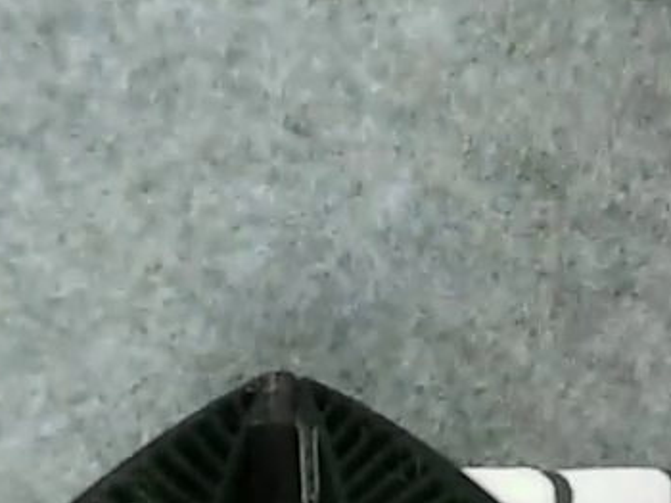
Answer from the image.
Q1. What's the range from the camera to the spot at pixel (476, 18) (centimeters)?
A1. 12.7 cm

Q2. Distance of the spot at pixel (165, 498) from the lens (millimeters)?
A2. 98 mm

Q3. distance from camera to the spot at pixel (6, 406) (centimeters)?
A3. 11.6 cm

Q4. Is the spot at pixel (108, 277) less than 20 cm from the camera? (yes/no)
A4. yes

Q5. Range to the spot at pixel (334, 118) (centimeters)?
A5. 12.4 cm

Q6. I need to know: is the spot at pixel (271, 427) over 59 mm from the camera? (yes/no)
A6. yes

